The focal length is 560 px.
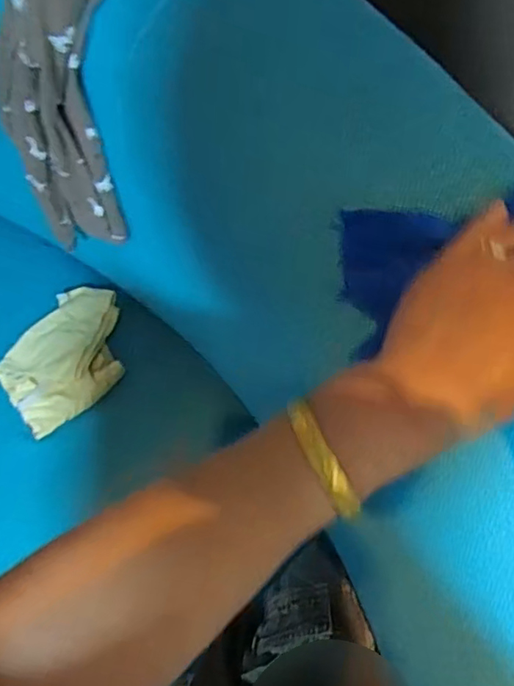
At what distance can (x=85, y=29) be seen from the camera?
498mm

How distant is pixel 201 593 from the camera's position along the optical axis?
23.1 cm

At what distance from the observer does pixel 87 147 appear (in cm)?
56.1

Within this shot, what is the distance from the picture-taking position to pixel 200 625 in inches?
9.21

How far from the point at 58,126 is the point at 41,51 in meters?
0.060

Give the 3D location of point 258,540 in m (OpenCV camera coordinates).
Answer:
(0.001, 0.090, 0.240)

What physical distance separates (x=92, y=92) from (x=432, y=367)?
16.16 inches

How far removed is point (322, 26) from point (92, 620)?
1.427 ft

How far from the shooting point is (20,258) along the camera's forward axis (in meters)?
1.254

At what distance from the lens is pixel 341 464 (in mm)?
242

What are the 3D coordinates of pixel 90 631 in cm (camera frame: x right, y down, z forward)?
(-6.7, 11.8, 21.7)

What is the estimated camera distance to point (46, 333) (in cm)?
85.0

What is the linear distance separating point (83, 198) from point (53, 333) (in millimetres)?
310

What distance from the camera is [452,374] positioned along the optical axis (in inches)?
9.56

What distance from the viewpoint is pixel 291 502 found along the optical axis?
0.241 m

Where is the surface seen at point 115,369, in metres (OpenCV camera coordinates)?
(-0.197, 0.049, 0.836)
